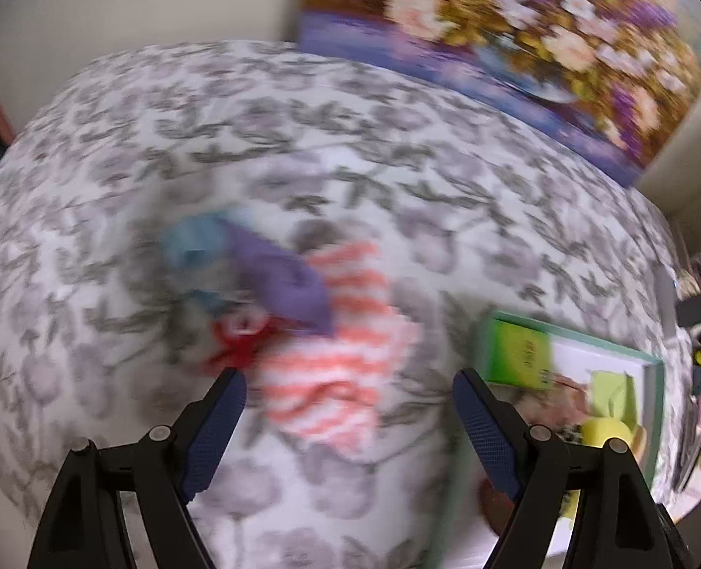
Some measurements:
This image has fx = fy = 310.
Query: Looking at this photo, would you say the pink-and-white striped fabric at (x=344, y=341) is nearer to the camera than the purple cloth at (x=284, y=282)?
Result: no
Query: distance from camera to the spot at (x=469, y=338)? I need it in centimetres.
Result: About 22 cm.
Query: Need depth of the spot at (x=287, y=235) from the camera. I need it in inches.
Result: Looks like 9 in.
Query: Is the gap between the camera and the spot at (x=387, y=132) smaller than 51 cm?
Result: yes
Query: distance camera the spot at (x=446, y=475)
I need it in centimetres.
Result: That's 18 cm.
